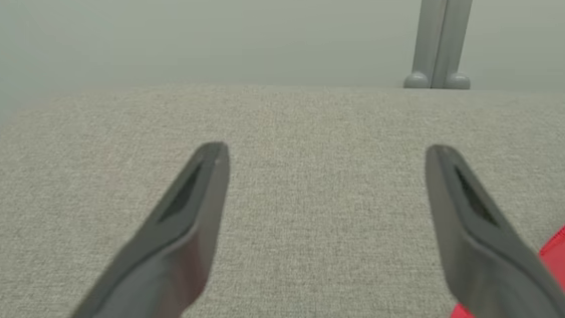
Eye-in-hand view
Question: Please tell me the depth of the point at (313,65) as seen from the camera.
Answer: 782 millimetres.

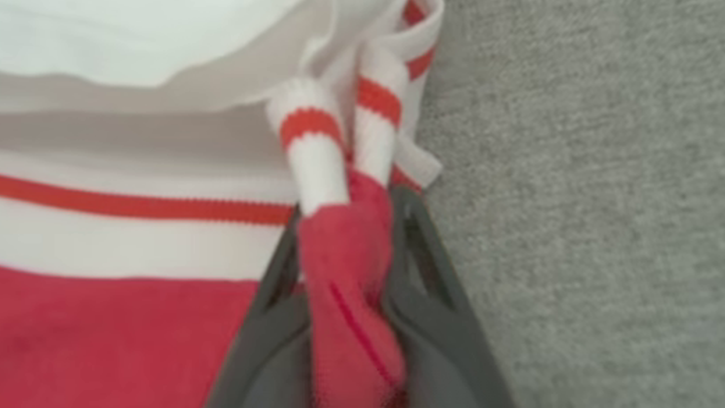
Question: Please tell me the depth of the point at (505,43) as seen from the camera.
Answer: 115 millimetres.

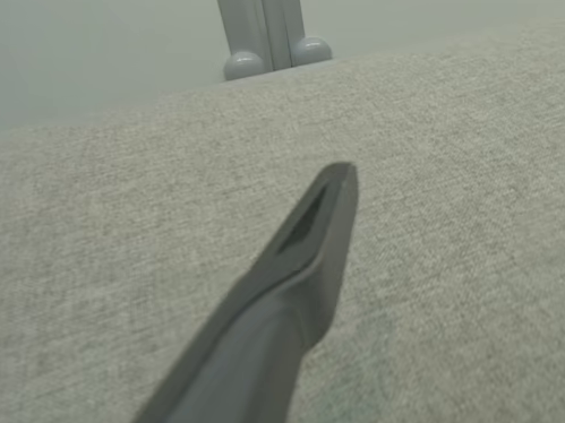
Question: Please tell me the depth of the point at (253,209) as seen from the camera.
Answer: 160 millimetres.

